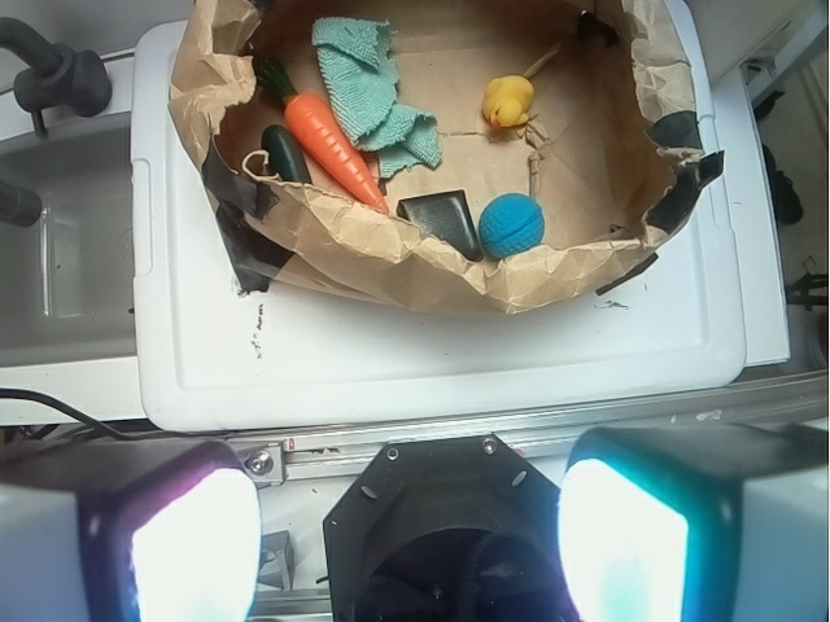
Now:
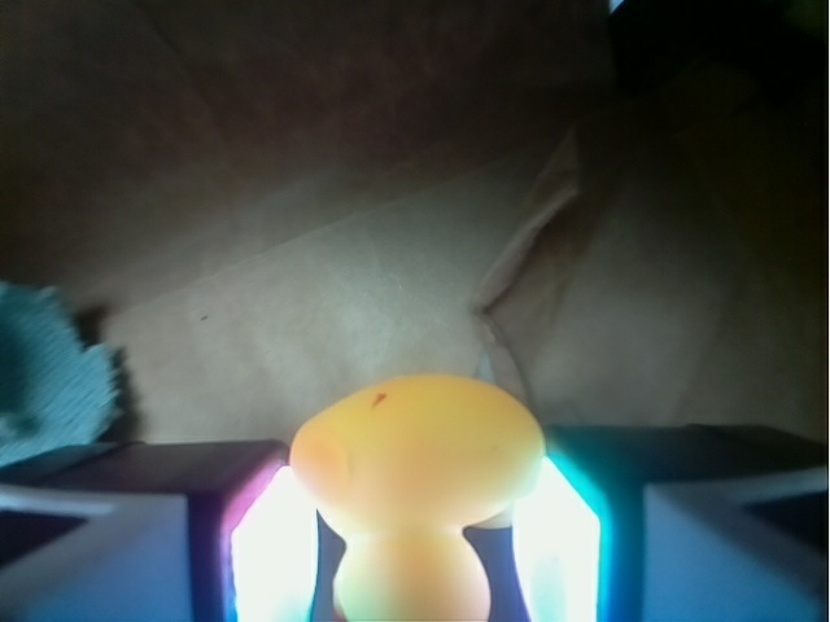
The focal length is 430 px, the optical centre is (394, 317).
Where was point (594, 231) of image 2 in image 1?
[559, 74]
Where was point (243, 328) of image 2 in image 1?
[444, 70]
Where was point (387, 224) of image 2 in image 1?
[500, 54]
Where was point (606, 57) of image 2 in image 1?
[577, 27]
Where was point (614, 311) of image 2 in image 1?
[558, 97]
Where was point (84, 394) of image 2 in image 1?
[390, 70]
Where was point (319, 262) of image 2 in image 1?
[476, 58]
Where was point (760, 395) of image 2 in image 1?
[590, 130]
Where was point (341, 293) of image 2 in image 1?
[480, 69]
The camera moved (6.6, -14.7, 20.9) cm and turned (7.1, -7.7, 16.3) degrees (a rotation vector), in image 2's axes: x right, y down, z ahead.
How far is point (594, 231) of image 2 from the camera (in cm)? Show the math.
Match in image 1: (559, 74)
Lens distortion: too large to triangulate
Depth by eye ≈ 8.6 cm
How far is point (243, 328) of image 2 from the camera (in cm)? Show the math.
Match in image 1: (444, 70)
Lens distortion: small
With the camera's turn undone = (444, 70) rotated by (-7.1, 7.7, -16.3) degrees = (437, 121)
Shift in y = 121 - 328 = -207 px
Pixels from centre = 121 - 317 = -196 px
Depth = (focal length * move down - pixels from centre * move ahead) / shift = (430 * (-14.7) - (-196) * 20.9) / (-207) = (-6321 - (-4096.4)) / (-207) = -2224.6 / (-207) = 10.7 cm
